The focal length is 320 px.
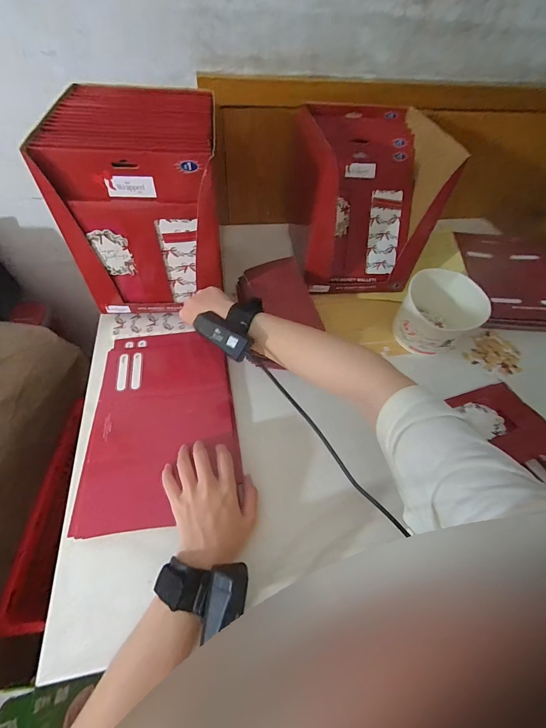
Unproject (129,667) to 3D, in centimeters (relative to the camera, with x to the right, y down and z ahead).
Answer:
(-12.8, 26.9, 28.5)

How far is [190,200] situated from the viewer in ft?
1.312

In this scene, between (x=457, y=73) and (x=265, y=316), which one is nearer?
(x=265, y=316)

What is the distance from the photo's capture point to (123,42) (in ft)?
1.647

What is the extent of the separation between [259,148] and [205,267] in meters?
0.328

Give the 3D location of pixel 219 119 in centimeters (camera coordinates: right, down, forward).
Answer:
(-9.9, -45.7, 60.0)

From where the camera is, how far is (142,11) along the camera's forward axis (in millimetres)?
477

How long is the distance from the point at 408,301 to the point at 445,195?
0.167 m

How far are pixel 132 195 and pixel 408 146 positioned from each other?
49.6 centimetres

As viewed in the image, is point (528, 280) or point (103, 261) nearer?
point (103, 261)

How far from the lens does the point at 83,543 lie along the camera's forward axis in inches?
13.91

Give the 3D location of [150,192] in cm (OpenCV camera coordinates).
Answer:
(-14.9, -20.9, 39.2)

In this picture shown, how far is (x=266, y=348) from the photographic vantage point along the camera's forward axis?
38.9cm

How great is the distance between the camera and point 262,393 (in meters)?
0.472

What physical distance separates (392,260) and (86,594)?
67.0cm

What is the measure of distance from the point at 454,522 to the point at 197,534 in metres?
0.238

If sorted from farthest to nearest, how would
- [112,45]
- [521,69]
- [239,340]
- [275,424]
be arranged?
[521,69] > [112,45] > [275,424] > [239,340]

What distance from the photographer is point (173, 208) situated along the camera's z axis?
405mm

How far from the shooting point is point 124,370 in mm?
477

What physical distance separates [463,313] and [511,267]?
13.63 inches

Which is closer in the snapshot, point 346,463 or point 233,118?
point 346,463

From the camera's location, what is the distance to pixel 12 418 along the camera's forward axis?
58.5cm

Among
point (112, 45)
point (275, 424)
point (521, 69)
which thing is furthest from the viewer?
point (521, 69)
